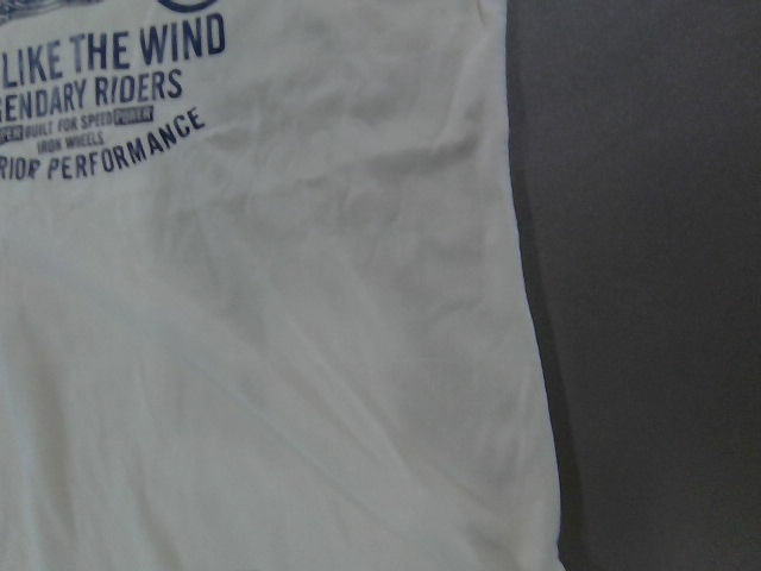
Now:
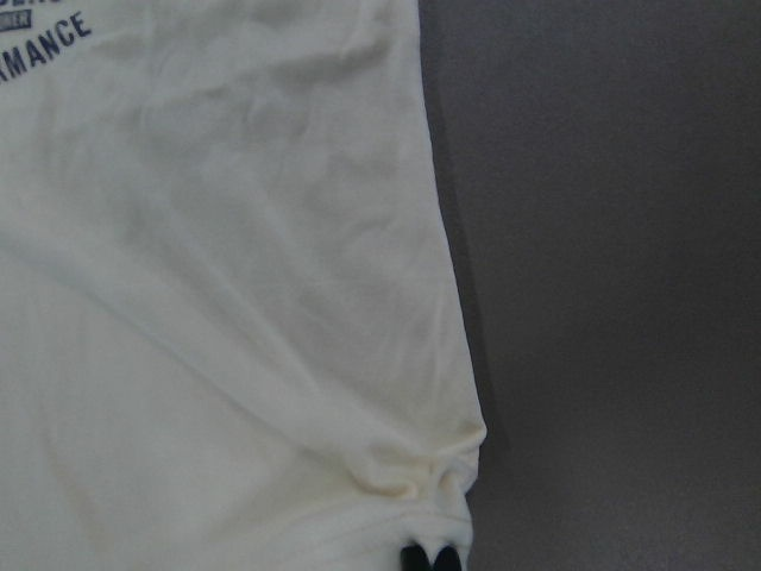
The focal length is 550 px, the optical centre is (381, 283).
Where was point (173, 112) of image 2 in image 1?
[275, 198]
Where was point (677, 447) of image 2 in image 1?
out of view
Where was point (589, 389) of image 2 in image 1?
[676, 478]
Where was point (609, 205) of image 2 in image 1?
[697, 294]
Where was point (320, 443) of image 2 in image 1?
[405, 517]
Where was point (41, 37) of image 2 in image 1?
[160, 130]
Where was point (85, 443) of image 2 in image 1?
[181, 501]
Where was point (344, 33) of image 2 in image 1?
[435, 128]
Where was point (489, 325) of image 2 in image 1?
[573, 408]
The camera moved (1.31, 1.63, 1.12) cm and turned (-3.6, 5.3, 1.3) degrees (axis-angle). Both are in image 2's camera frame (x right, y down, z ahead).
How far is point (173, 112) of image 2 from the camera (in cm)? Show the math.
In image 1: (275, 198)
Lens distortion: small
With the camera's turn undone = (275, 198) rotated by (3.6, -5.3, -1.3) degrees = (217, 163)
Shift in y = 163 - 112 = 51 px
Pixels from centre = 163 - 283 = -120 px
Depth = (focal length · move down - pixels from centre · move ahead) / shift = (550 · 1.63 - (-120) · 1.12) / 51 = (896.5 - (-134.4)) / 51 = 1030.9 / 51 = 20.2 cm
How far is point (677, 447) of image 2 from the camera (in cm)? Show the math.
In image 1: out of view, so can't triangulate
Depth by eye ≈ 18.9 cm
